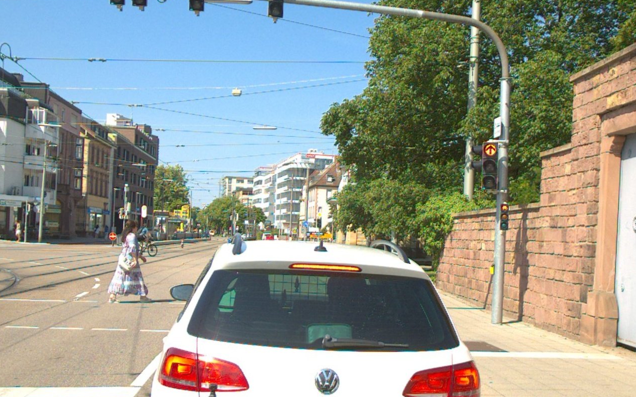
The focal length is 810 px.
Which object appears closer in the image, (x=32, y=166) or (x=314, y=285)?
(x=314, y=285)

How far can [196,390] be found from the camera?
12.1 ft

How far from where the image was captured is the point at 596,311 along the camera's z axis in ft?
38.4

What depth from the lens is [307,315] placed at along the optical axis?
12.4 ft

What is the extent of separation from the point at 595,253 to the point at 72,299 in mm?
10649

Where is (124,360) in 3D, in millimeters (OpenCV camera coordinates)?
(-2206, 1764, 9094)

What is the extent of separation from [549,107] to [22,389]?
50.3 ft

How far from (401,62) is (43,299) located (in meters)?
12.2

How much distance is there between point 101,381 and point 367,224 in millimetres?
45146

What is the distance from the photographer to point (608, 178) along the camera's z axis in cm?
1180

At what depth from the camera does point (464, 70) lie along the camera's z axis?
26.7 metres

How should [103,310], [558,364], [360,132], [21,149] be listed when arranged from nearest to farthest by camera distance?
[558,364] → [103,310] → [360,132] → [21,149]

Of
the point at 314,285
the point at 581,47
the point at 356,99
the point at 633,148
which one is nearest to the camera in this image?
the point at 314,285

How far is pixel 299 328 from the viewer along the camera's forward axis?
358 centimetres

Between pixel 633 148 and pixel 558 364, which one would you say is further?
pixel 633 148

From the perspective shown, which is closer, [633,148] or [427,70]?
[633,148]

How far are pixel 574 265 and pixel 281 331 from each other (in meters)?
9.97

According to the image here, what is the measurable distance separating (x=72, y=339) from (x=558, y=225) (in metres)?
8.00

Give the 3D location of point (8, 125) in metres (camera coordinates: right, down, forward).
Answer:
(-26.94, -6.04, 69.93)

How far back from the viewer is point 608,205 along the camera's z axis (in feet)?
38.7

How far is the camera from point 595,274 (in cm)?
1195

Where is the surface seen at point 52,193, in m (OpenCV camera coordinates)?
(-26.03, -0.45, 78.67)

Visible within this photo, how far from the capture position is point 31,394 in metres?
7.19
